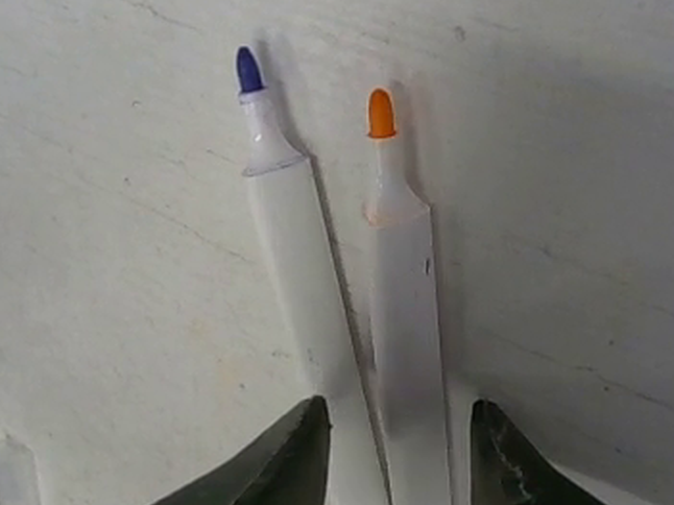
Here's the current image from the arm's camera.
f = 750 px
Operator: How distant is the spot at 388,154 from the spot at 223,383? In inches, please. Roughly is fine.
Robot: It's about 4 in.
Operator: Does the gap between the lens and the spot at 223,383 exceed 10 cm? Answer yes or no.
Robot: Yes
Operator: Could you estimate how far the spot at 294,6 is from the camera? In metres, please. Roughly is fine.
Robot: Estimated at 0.13 m.
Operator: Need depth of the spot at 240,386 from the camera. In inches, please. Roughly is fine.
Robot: About 7 in.
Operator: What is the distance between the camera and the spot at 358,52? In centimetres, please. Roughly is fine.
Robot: Somewhere near 13 cm.
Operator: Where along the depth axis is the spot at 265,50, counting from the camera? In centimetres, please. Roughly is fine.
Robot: It's about 14 cm away.
